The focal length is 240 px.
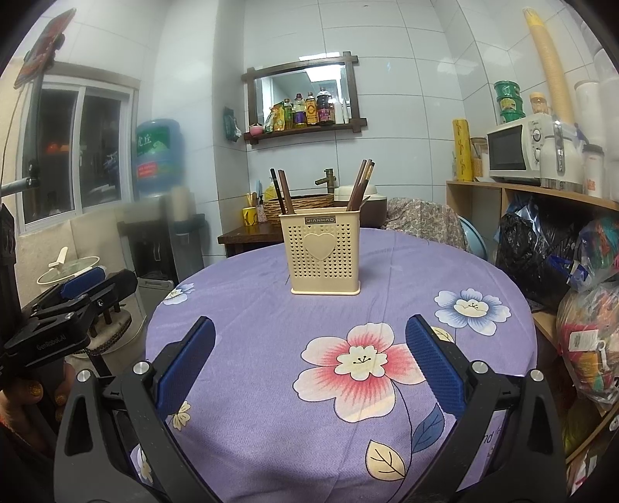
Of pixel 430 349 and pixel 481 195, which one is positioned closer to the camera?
pixel 430 349

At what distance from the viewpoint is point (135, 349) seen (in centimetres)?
96.2

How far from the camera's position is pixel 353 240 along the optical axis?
1.309 ft

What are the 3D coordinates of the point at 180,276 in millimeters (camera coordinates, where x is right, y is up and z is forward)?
(-648, -131, 1055)

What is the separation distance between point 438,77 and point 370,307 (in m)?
1.590

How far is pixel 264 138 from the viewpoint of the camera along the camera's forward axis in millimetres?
1382

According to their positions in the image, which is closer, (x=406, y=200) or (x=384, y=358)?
(x=384, y=358)

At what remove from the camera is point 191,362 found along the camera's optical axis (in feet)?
0.259

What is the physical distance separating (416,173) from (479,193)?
42.1 cm

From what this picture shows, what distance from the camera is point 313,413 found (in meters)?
0.192

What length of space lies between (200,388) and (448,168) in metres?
1.579

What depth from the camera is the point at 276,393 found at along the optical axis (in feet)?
0.724

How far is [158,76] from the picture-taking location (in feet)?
3.265

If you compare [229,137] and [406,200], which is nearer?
[406,200]

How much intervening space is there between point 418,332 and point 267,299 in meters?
0.374

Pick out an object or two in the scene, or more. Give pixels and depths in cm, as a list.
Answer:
- large pink-and-white printed flower (359, 363): 25.6 cm

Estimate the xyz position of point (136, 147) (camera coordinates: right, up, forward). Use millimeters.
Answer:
(-884, 518, 892)

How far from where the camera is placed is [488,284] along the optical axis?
1.225 ft
